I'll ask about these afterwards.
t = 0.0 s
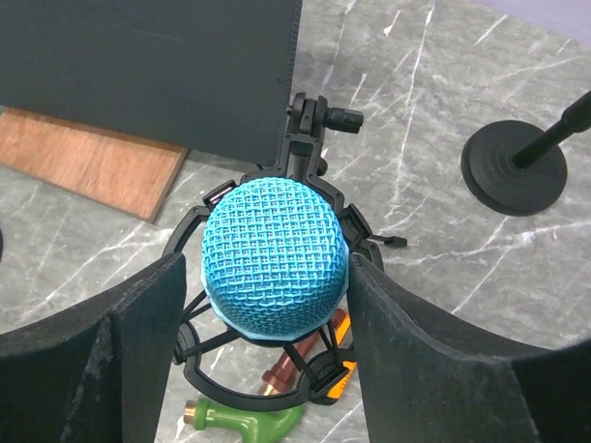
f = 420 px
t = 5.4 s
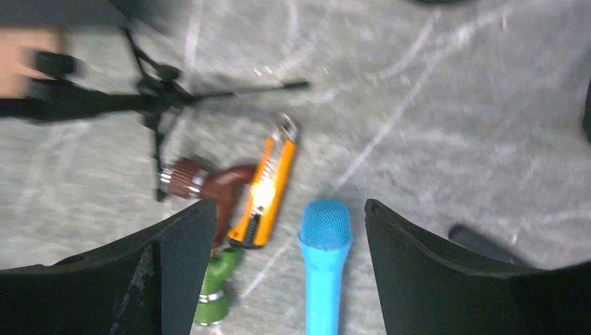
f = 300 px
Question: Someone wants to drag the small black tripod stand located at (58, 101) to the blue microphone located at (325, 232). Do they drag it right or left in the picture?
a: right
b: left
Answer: a

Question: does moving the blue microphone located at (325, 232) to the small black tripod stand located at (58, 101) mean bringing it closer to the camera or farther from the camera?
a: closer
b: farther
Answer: a

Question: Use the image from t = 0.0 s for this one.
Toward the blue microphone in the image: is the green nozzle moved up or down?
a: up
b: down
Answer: a

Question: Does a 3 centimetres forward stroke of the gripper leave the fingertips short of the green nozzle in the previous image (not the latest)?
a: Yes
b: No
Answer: b

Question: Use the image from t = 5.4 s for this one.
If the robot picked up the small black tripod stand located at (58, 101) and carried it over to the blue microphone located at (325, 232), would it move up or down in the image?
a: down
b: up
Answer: a

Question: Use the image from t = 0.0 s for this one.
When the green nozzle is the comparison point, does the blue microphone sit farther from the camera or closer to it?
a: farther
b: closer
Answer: b

